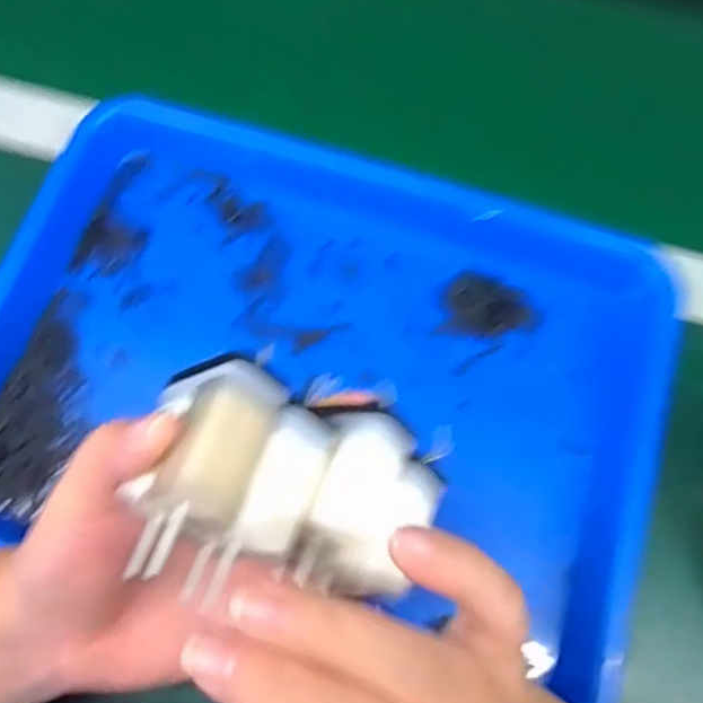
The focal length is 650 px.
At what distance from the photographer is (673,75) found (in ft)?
1.783

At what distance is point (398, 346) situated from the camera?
0.344 m

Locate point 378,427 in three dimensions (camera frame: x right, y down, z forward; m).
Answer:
(0.009, 0.026, 0.225)

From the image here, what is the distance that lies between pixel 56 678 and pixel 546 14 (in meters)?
0.589

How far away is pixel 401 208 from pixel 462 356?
0.093m

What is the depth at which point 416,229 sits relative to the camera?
367 mm

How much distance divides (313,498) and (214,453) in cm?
3.8

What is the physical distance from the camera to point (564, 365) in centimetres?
33.8

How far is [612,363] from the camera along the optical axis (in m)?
0.332

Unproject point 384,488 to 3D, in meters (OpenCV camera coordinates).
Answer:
(0.011, 0.047, 0.221)

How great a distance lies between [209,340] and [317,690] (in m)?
0.226

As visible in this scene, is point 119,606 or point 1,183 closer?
point 119,606

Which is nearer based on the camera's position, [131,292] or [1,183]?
[131,292]

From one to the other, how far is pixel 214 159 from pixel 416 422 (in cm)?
19.0

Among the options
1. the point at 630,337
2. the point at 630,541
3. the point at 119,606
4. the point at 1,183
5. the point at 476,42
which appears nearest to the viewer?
the point at 119,606

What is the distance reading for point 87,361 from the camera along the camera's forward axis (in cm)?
33.2

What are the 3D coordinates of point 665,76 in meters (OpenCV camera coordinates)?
(0.252, -0.222, 0.545)

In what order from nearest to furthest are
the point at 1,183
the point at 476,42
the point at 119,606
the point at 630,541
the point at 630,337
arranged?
the point at 119,606 < the point at 630,541 < the point at 630,337 < the point at 1,183 < the point at 476,42

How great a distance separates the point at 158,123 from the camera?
0.373m

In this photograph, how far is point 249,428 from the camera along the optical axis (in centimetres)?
19.6

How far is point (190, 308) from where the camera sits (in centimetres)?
34.5

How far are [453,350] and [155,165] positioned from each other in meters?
0.199

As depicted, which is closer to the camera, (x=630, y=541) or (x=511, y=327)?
(x=630, y=541)
